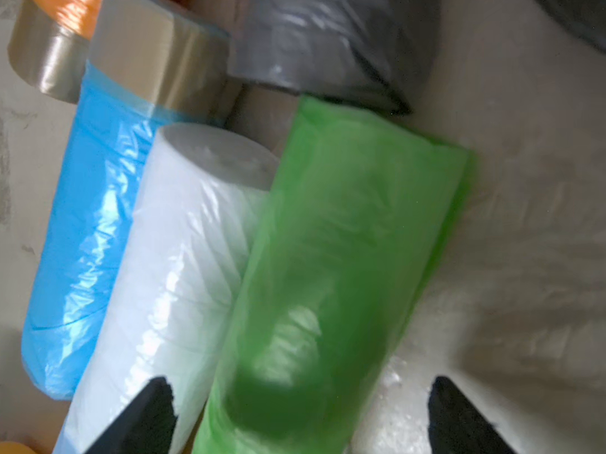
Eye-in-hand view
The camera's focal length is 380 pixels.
How far would my fingertips travel in a straight line to get to the green roll @ column 348, row 218? No need to be exact. Answer: 5cm
